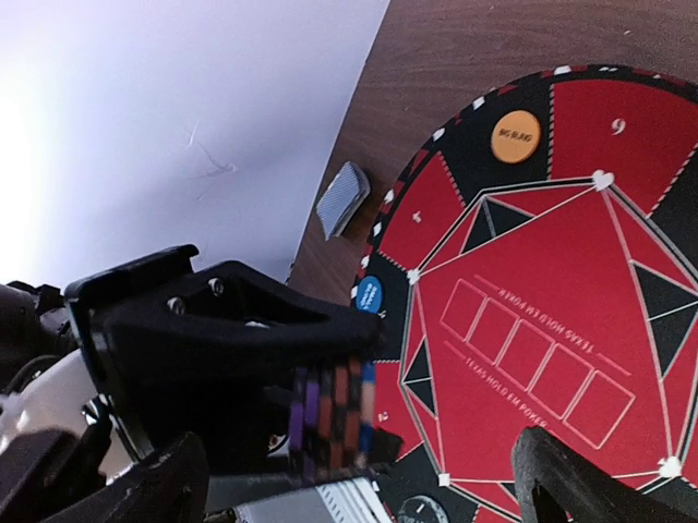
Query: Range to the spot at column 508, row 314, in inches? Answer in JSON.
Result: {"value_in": 10.9}
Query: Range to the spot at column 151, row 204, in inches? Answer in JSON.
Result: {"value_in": 21.5}
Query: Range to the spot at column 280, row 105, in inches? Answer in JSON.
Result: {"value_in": 22.1}
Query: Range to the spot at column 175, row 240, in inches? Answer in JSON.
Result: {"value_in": 23.4}
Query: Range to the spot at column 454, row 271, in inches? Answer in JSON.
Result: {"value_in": 13.1}
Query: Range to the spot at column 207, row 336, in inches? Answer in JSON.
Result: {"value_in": 3.8}
